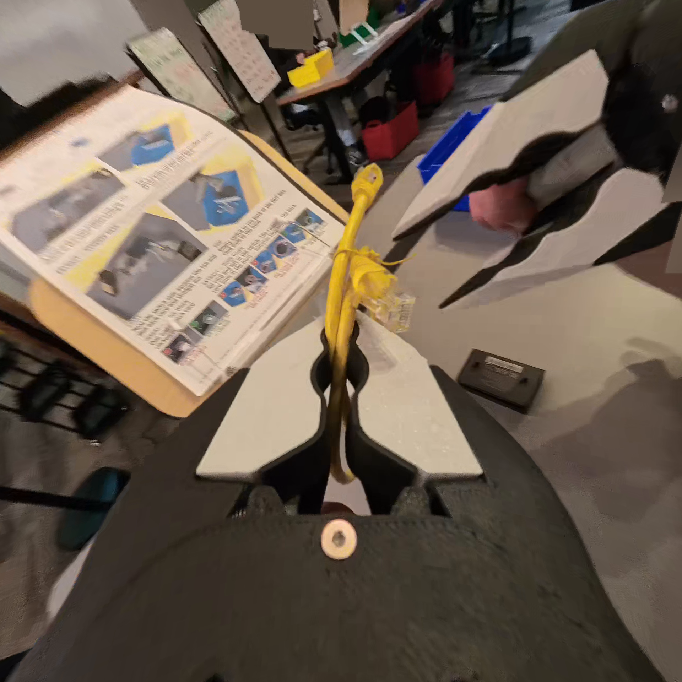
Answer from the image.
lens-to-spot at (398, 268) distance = 57.1 cm
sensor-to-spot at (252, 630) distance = 4.0 cm
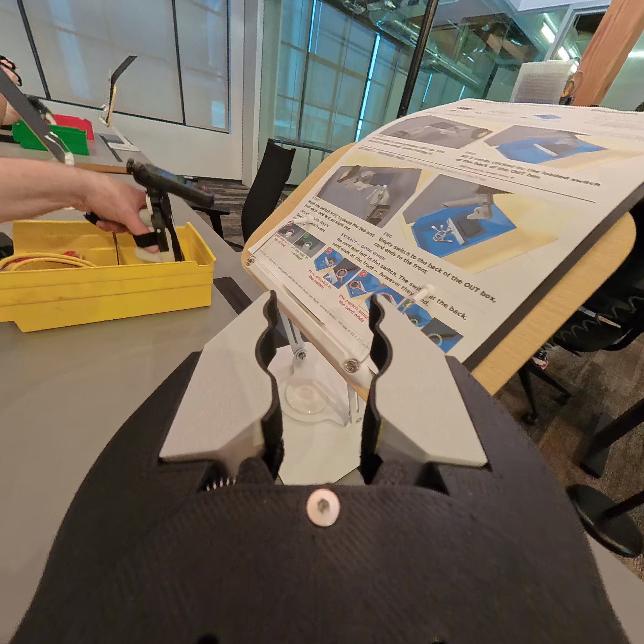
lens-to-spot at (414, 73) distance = 136.0 cm
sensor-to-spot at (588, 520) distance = 106.9 cm
